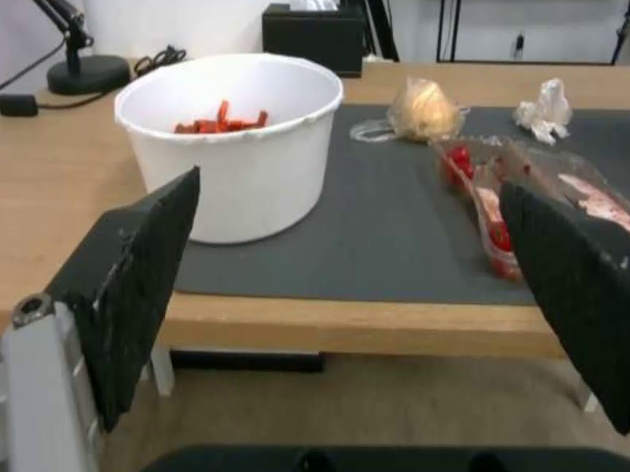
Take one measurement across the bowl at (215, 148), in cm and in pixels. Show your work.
Real span: about 18.0 cm
Opposite edges: (132, 148), (328, 148)
Span in the image = 328 - 132 = 196 px
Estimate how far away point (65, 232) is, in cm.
39.3
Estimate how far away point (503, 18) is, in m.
2.98
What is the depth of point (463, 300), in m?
0.32
